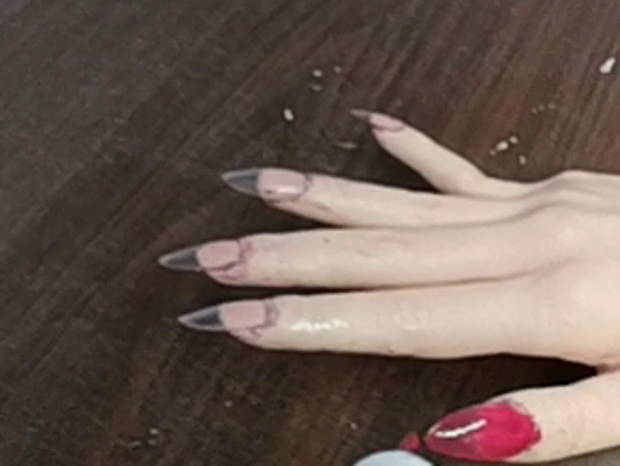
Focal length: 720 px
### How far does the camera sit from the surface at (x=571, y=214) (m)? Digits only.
0.185

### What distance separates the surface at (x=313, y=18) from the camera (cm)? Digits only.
27.5

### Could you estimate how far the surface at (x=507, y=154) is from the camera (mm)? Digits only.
239

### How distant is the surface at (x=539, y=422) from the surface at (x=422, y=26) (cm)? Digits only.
17.2

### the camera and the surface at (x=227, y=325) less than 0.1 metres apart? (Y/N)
N

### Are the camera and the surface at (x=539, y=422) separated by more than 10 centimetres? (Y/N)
Y

